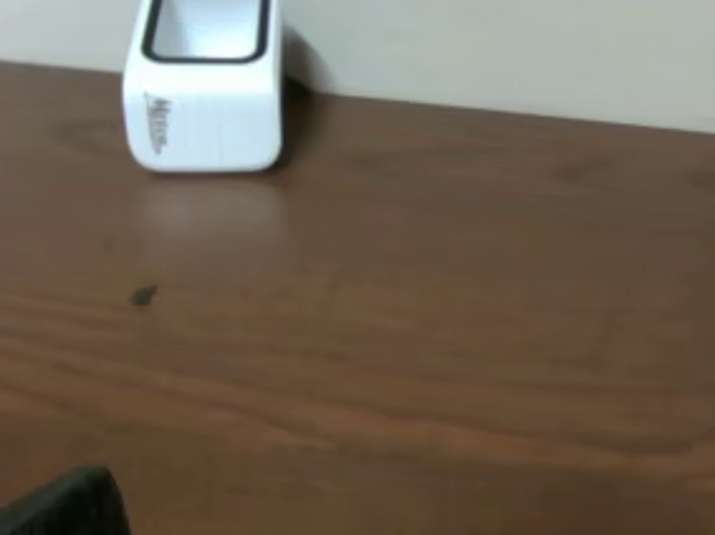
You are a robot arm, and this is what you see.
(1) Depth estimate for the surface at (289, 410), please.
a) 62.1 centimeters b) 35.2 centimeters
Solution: b) 35.2 centimeters
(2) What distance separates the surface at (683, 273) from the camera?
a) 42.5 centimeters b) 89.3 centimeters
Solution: a) 42.5 centimeters
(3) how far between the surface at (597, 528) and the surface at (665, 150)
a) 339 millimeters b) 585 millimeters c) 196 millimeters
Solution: a) 339 millimeters
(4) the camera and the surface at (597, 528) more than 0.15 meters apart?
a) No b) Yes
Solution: b) Yes
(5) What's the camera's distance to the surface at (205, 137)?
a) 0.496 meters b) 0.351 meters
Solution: a) 0.496 meters
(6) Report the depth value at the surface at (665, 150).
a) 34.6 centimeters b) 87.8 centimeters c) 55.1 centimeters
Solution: c) 55.1 centimeters
